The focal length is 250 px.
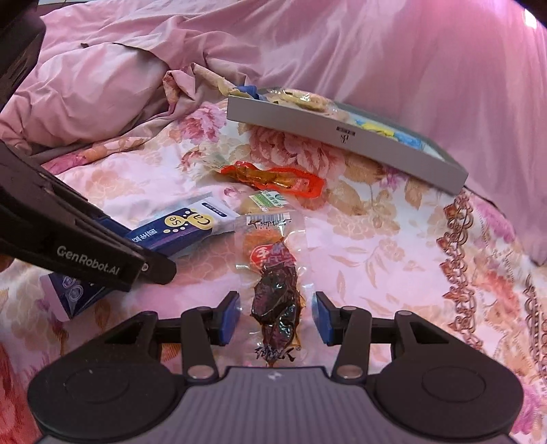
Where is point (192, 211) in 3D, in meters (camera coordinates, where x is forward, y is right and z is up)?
(0.209, -0.071, 0.023)

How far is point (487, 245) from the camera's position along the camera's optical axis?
0.272 meters

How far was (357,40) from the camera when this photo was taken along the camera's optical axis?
40.6cm

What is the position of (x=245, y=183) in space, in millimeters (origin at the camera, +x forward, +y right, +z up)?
(314, -38, 69)

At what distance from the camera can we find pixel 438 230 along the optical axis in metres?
0.299

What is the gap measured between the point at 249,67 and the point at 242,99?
0.839 feet

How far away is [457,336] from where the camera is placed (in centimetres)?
17.7

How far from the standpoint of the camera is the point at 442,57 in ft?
1.263

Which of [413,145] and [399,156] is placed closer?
[399,156]

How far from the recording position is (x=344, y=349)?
67 millimetres

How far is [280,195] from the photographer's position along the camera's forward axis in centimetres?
30.1

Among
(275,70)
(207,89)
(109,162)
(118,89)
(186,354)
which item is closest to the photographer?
(186,354)

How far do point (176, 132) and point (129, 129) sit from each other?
11.1 centimetres

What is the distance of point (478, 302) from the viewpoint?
217 mm

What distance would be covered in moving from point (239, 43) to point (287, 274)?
24.25 inches

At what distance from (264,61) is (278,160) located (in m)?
0.383

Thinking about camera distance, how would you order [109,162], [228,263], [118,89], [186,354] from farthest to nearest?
[118,89], [109,162], [228,263], [186,354]

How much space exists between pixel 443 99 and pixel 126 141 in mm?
663

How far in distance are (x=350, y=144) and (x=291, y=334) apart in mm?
261

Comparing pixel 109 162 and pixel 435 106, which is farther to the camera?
pixel 435 106

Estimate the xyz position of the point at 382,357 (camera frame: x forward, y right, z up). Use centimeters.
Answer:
(14.0, 6.8, -7.7)

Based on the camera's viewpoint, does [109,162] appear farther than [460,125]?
No

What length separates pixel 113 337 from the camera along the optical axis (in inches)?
2.57
